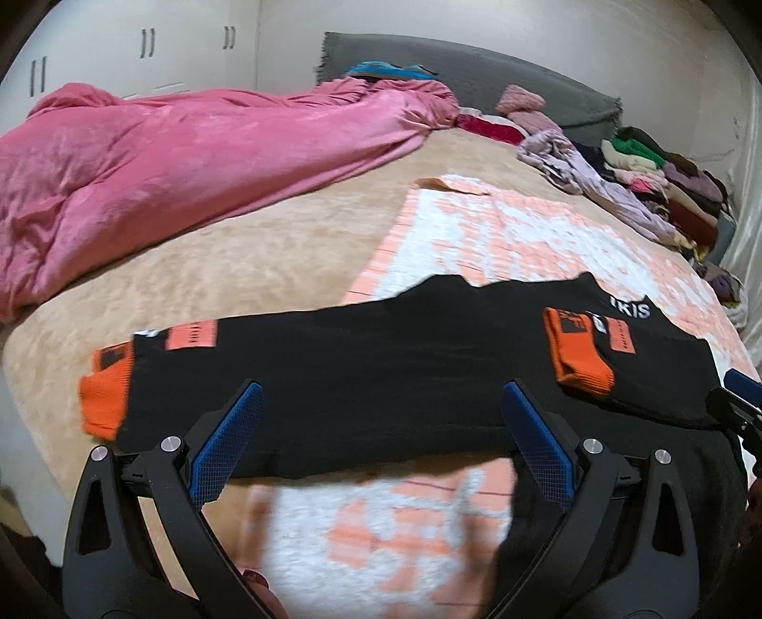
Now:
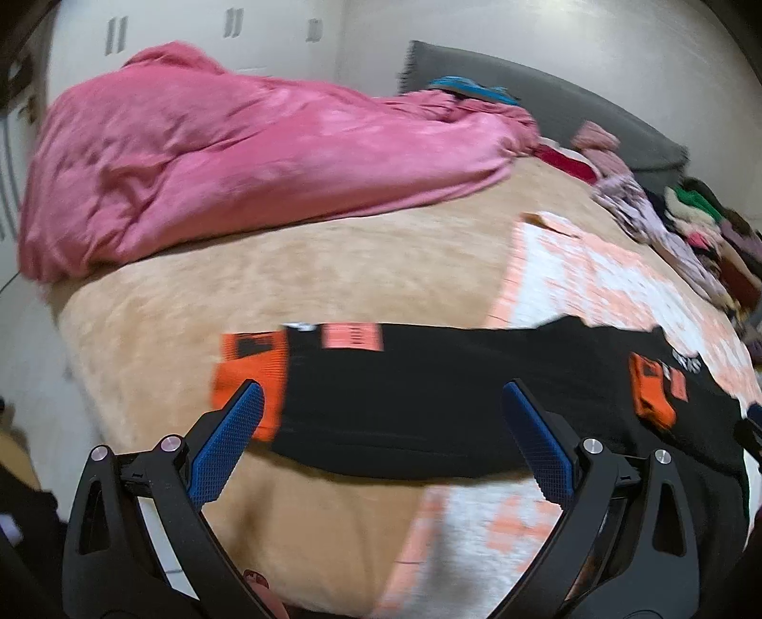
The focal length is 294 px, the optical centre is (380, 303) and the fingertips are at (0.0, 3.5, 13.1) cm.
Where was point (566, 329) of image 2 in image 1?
[438, 292]
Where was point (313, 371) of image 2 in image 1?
[154, 373]
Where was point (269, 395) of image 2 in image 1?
[117, 400]
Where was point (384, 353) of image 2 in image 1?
[217, 348]
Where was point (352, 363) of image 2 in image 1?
[189, 361]
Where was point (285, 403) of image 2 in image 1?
[127, 405]
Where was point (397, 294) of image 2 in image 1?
[251, 286]
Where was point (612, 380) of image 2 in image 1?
[513, 344]
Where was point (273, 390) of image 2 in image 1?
[119, 395]
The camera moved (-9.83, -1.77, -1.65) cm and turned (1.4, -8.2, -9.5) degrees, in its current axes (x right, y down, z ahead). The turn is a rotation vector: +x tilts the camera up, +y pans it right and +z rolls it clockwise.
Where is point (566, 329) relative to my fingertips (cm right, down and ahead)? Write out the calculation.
Same point in image 1: (438, 292)
Lens distortion: too large to triangulate
Depth ≈ 23.6 cm
Right of the camera ≈ 17.5 cm
Down from the camera ≈ 2.4 cm
From the fingertips = (right, down, depth) − fingertips = (17.5, 2.4, 23.6) − (0.0, 3.5, 13.1) = (17.5, -1.1, 10.5) cm
Is that point where the fingertips would close? no
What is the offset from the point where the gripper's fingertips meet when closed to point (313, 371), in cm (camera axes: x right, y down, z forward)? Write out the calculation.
Same point in image 1: (154, 373)
Lens distortion: too large to triangulate
Depth ≈ 19.3 cm
Right of the camera ≈ -4.6 cm
Down from the camera ≈ 4.6 cm
From the fingertips = (right, down, depth) − fingertips = (-4.6, 4.6, 19.3) − (0.0, 3.5, 13.1) = (-4.6, 1.1, 6.2) cm
Is that point where the fingertips would close? no
